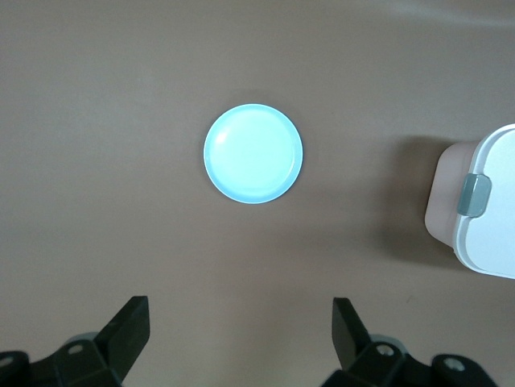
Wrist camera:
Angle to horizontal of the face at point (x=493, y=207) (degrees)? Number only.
1
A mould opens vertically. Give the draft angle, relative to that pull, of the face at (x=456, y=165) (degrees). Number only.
11
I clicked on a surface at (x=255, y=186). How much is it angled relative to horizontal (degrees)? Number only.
2
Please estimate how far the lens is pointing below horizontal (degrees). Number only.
82
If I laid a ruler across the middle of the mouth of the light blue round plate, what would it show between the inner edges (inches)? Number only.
7
